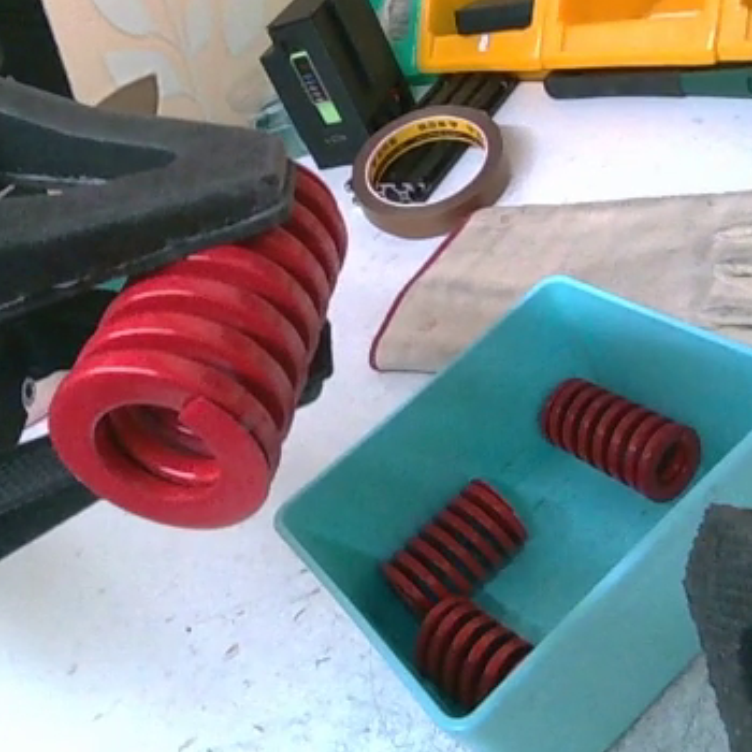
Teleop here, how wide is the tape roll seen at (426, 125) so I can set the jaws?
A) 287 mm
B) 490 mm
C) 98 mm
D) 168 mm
C
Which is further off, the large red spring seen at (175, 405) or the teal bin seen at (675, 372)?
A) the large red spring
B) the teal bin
B
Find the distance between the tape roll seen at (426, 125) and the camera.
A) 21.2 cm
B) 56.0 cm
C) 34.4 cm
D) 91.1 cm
B
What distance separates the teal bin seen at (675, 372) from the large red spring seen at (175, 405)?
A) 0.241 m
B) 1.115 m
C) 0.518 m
A
